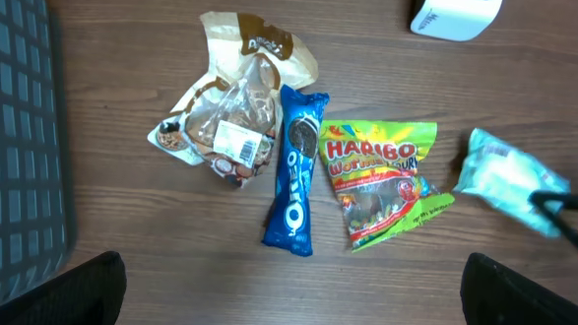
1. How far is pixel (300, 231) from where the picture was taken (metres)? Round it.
approx. 0.36 metres
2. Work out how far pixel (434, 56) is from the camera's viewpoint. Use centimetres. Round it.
approx. 43 centimetres
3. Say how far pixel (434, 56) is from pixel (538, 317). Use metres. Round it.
approx. 0.43 metres
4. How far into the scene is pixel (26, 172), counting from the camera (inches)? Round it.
approx. 11 inches
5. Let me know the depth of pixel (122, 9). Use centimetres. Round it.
approx. 40 centimetres
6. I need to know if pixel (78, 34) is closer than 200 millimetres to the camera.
no
